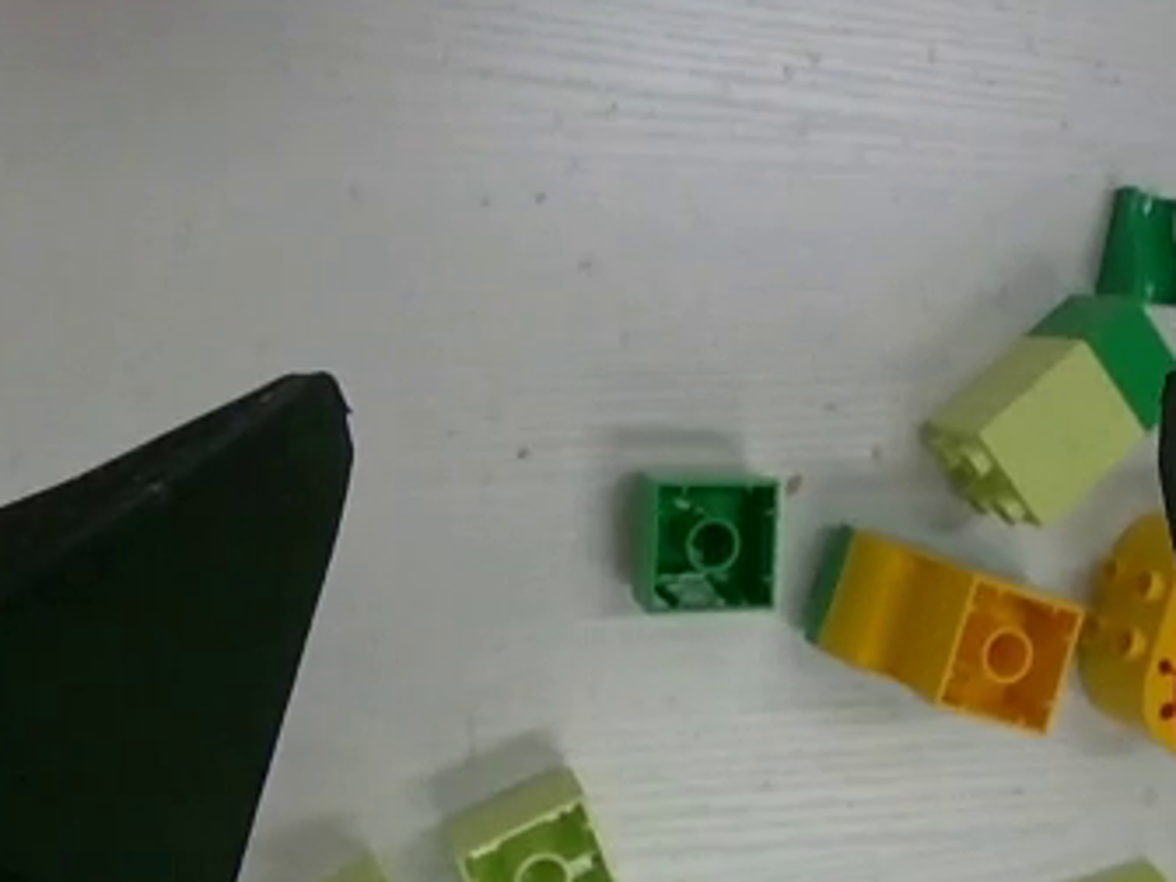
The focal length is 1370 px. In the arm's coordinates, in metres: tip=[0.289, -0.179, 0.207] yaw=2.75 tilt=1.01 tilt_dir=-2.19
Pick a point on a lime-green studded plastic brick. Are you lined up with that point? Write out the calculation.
Lime-green studded plastic brick: at (526, 848)
Where the gripper would land if it went straight down: (498, 378)
Gap right in the image ≈ 0.006 m
Gap up in the image ≈ -0.108 m
Image right, in the arm's axes = (cos(yaw), sin(yaw)) = (cos(2.75), sin(2.75)) = (-0.924, 0.382)
Image up, in the arm's axes = (-sin(yaw), cos(yaw)) = (-0.382, -0.924)
Move = gap right * image right + gap up * image up = 0.006 * (-0.924, 0.382) + (-0.108) * (-0.382, -0.924) = (0.036, 0.102) m
Goal = tip + move = (0.289, -0.179) + (0.036, 0.102) = (0.325, -0.077) m
Length of the move = sqrt(0.036^2 + 0.102^2) = 0.108 m
Lined up (within 0.02 m)? 0.108 >= 0.02, so no
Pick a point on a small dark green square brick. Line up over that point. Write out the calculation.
Small dark green square brick: at (705, 547)
Where the gripper would land if it went straight down: (498, 378)
Gap right in the image ≈ 0.049 m
Gap up in the image ≈ -0.041 m
Image right, in the arm's axes = (cos(yaw), sin(yaw)) = (cos(2.75), sin(2.75)) = (-0.924, 0.382)
Image up, in the arm's axes = (-sin(yaw), cos(yaw)) = (-0.382, -0.924)
Move = gap right * image right + gap up * image up = 0.049 * (-0.924, 0.382) + (-0.041) * (-0.382, -0.924) = (-0.030, 0.057) m
Goal = tip + move = (0.289, -0.179) + (-0.030, 0.057) = (0.259, -0.122) m
Length of the move = sqrt((-0.030)^2 + 0.057^2) = 0.064 m
Lined up before the move (within 0.02 m)? 0.064 >= 0.02, so no
